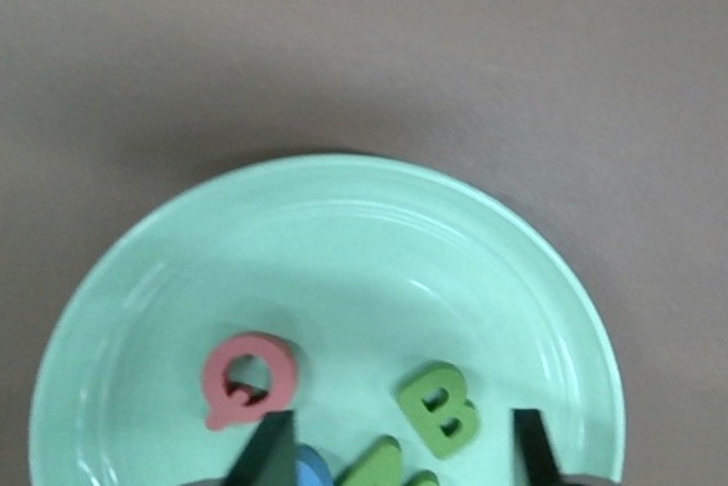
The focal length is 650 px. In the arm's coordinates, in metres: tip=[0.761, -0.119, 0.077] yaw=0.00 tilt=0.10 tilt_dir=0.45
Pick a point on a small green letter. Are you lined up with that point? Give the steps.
Small green letter: at (434, 403)
Where the gripper would land: (395, 356)
Offset right in the image ≈ 0.014 m
Offset up in the image ≈ -0.018 m
Image right, in the arm's axes = (cos(yaw), sin(yaw)) = (cos(0.00), sin(0.00)) = (1.000, 0.000)
Image up, in the arm's axes = (-sin(yaw), cos(yaw)) = (0.000, 1.000)
Move = offset right × image right + offset up × image up = 0.014 × (1.000, 0.000) + (-0.018) × (0.000, 1.000) = (0.014, -0.018) m
Target = tip + move = (0.761, -0.119) + (0.014, -0.018) = (0.775, -0.137) m
Distance to move = √(0.014² + (-0.018)²) = 0.023 m
Lined up (within 0.02 m)? 0.023 ≥ 0.02, so no
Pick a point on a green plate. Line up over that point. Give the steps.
Green plate: at (379, 264)
Where the gripper would land: (395, 356)
Offset right in the image ≈ -0.005 m
Offset up in the image ≈ 0.034 m
Image right, in the arm's axes = (cos(yaw), sin(yaw)) = (cos(0.00), sin(0.00)) = (1.000, 0.000)
Image up, in the arm's axes = (-sin(yaw), cos(yaw)) = (0.000, 1.000)
Move = offset right × image right + offset up × image up = -0.005 × (1.000, 0.000) + 0.034 × (0.000, 1.000) = (-0.005, 0.034) m
Target = tip + move = (0.761, -0.119) + (-0.005, 0.034) = (0.756, -0.085) m
Distance to move = √((-0.005)² + 0.034²) = 0.034 m
Already lined up (within 0.02 m)? 0.034 ≥ 0.02, so no
